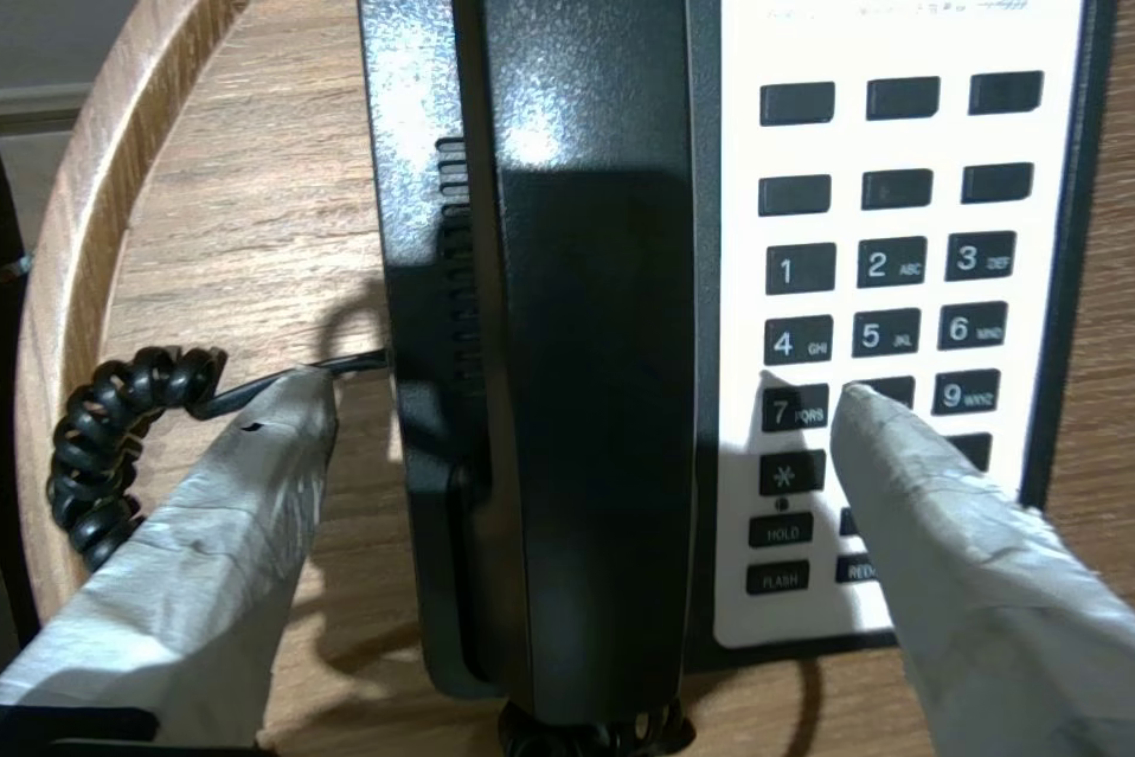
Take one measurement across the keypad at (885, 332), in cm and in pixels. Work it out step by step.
True span: about 1.5 cm
Endpoints: (853, 335), (919, 330)
Span in the image = sqrt((919 - 853)^2 + (335 - 330)^2) = 66 px
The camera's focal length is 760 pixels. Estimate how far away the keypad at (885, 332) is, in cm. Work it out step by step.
Distance = focal length * true span / span in the image = 760 * 1.5 / 66 = 17.3 cm
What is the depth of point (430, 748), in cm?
21.8
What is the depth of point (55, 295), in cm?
18.3
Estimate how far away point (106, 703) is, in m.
0.076
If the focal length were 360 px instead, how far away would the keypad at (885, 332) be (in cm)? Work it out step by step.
Distance = focal length * true span / span in the image = 360 * 1.5 / 66 = 8.2 cm
